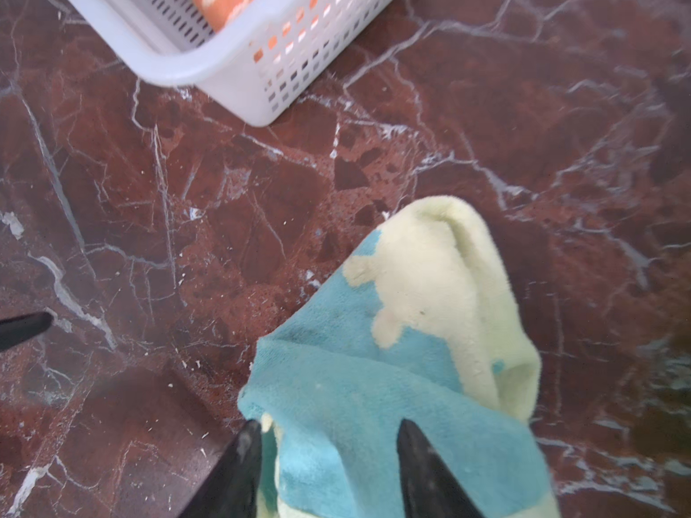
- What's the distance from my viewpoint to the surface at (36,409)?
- 222 mm.
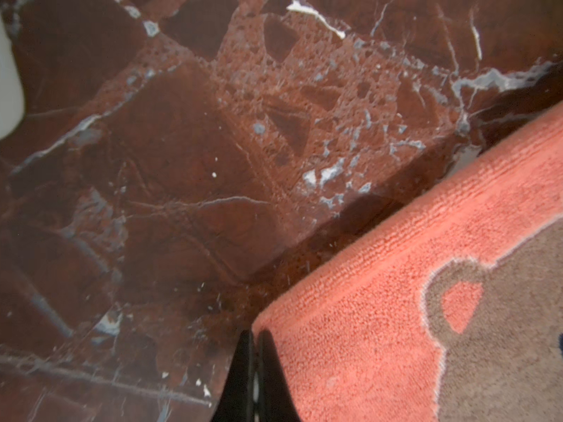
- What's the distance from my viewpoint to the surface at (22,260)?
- 92 mm.
